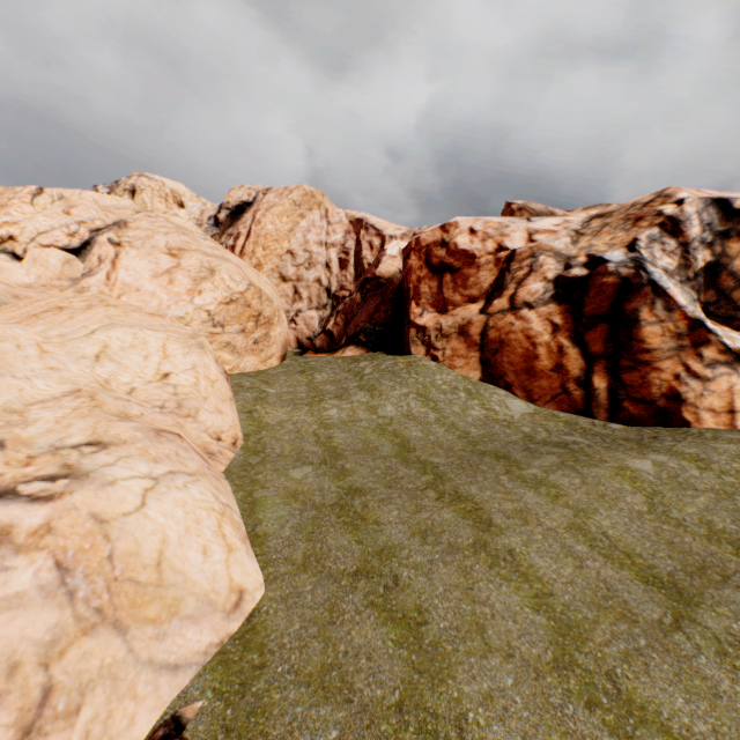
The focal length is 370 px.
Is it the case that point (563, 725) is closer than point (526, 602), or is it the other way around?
point (563, 725)

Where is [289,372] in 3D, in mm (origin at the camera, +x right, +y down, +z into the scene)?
(-5535, 199, 25484)

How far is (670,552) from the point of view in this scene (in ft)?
32.2

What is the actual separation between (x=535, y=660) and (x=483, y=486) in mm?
5855

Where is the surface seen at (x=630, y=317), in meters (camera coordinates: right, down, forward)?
(13.53, -2.73, 19.20)

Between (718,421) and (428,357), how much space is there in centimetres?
1527

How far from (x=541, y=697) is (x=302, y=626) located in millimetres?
4421

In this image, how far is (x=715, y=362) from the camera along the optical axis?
57.7 ft

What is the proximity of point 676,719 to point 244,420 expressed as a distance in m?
16.4

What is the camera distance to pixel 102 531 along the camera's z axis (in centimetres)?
709

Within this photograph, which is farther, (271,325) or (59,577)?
(271,325)

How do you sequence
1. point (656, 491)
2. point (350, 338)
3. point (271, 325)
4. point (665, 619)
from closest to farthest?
point (665, 619) < point (656, 491) < point (271, 325) < point (350, 338)

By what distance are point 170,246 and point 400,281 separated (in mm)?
19153

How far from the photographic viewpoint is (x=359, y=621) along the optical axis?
24.5 ft

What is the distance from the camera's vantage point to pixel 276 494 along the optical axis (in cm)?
1216

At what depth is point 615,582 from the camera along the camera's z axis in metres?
8.82

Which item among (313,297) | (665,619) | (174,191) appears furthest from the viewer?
(174,191)

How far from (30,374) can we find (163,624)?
887 cm

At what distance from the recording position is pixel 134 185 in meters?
78.3

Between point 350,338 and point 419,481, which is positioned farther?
point 350,338

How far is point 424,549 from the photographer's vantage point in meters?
9.51

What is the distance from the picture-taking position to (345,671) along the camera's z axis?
255 inches

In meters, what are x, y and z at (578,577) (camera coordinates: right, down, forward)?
(5.02, 5.00, 8.91)
